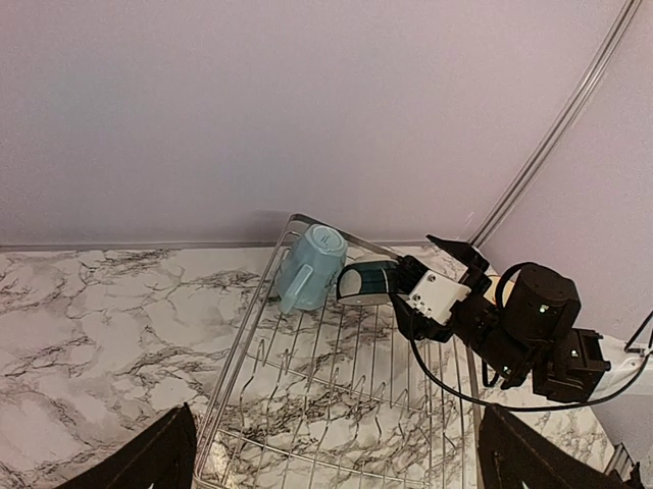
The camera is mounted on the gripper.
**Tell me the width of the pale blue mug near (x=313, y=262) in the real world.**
2.9 in

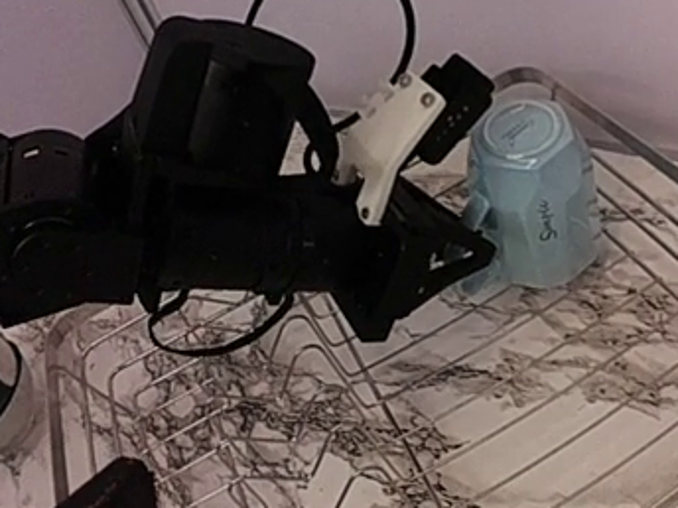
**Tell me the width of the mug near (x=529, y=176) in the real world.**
3.3 in

